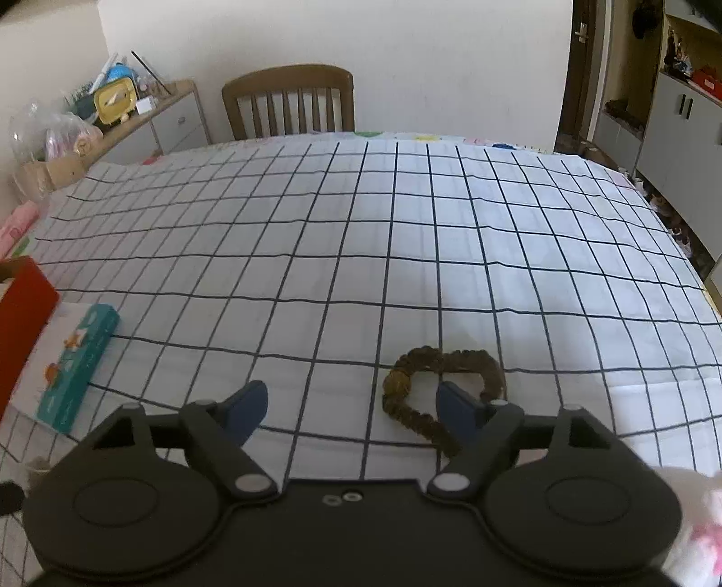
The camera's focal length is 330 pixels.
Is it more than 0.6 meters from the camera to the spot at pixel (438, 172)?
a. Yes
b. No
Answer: b.
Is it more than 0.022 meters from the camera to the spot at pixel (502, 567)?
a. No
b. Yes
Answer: b.
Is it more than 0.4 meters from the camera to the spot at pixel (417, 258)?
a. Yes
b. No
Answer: b.
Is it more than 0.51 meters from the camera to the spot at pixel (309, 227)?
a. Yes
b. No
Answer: b.
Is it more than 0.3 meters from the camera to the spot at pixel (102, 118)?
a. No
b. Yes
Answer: b.
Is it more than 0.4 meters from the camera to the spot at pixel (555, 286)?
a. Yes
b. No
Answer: b.
